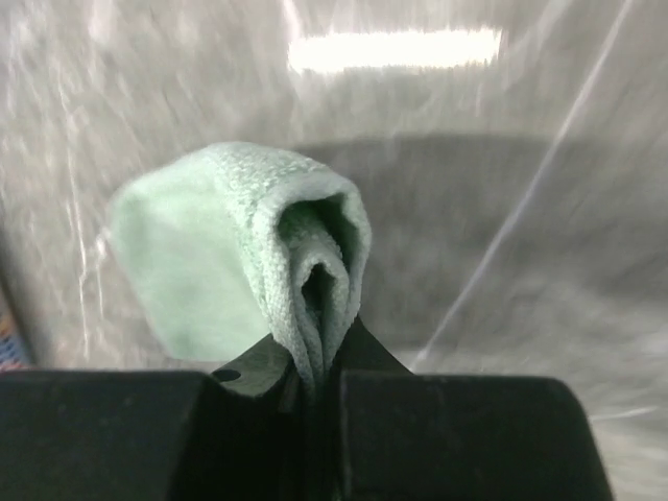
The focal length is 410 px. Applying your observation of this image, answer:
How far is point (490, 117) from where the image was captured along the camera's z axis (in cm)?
15.2

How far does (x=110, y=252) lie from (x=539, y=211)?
0.312 meters

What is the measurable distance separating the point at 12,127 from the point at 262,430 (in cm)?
40.8

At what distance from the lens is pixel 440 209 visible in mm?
174

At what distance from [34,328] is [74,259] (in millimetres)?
187

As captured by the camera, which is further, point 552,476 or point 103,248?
point 103,248

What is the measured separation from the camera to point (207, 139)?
0.749 ft

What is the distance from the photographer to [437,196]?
0.567 ft

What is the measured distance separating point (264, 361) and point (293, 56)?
149 millimetres

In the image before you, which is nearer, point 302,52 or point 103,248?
point 302,52

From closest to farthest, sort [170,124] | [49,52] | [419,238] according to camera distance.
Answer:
[419,238], [170,124], [49,52]

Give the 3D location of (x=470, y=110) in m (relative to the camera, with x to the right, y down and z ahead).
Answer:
(0.048, -0.052, 0.154)

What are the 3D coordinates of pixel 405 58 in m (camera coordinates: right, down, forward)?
(0.025, -0.074, 0.160)

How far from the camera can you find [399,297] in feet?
0.658

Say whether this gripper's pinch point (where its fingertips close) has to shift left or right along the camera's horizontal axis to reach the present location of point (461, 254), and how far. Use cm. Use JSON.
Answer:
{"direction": "right", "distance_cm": 5.7}

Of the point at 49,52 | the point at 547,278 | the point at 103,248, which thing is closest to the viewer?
the point at 547,278

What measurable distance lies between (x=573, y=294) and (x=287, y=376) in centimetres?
13.0

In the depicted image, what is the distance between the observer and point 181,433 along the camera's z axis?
1.22 inches

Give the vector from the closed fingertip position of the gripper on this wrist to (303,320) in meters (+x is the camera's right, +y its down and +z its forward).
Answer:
(-0.004, -0.001, -0.048)

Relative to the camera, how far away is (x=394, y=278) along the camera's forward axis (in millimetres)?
198

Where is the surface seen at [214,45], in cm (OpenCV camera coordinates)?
(-6.4, -10.2, 20.4)

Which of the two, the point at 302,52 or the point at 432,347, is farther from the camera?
the point at 432,347

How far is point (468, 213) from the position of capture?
169 mm

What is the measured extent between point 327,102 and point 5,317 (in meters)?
0.500

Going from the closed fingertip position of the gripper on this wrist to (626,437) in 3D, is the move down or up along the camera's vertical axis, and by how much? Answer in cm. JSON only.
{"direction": "down", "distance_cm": 6.0}

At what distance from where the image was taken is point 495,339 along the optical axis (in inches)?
7.19

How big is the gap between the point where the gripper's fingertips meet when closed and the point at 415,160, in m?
0.070
